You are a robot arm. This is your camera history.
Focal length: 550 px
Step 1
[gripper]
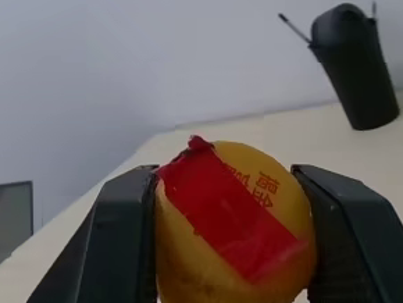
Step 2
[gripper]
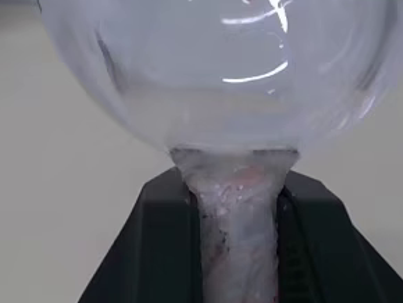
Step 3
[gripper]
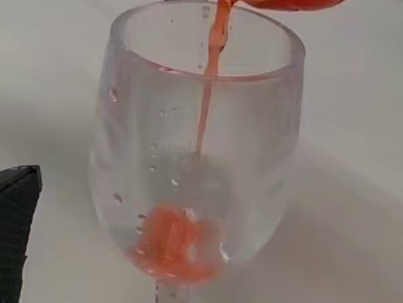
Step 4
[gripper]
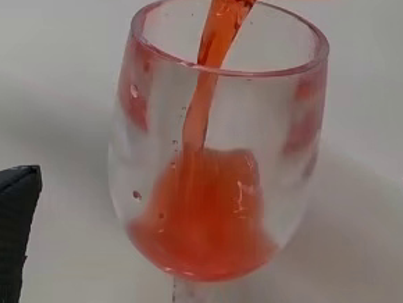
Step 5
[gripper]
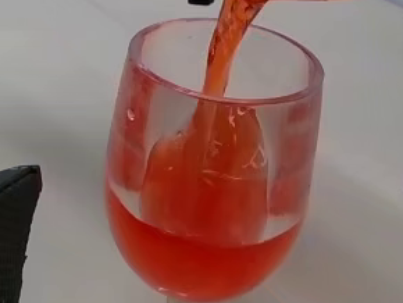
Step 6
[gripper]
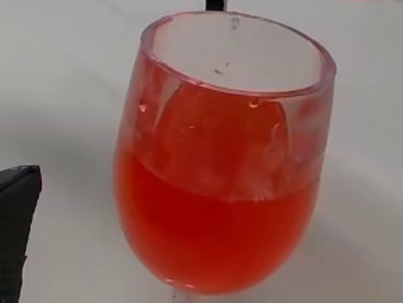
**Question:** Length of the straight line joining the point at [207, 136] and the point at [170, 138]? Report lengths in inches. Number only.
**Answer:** 0.5

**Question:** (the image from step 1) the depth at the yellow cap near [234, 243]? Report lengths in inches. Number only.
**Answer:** 3.2

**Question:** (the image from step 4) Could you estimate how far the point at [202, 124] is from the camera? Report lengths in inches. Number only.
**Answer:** 6.2

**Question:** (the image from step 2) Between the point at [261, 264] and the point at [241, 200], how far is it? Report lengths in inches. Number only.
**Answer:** 0.4

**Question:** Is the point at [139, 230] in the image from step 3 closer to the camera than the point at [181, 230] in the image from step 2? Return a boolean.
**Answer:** False

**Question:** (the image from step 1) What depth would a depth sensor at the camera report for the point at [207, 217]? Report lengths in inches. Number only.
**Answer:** 3.2

